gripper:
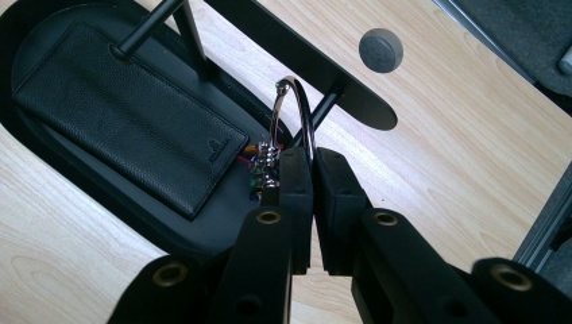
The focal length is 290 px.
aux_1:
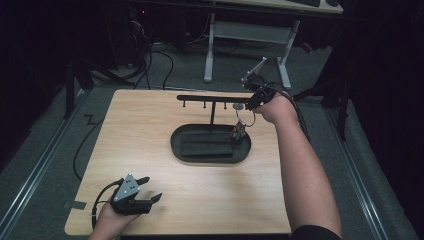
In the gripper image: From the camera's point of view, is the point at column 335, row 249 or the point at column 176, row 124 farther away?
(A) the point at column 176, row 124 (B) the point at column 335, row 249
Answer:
A
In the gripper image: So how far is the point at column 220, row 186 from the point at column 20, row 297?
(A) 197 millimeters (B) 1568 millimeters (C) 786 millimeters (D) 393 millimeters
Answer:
A
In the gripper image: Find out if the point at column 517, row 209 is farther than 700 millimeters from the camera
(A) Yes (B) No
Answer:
B
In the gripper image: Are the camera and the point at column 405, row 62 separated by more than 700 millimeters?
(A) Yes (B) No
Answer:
B
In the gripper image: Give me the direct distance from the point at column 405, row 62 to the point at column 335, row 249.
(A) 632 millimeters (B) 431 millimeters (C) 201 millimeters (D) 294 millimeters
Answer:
D
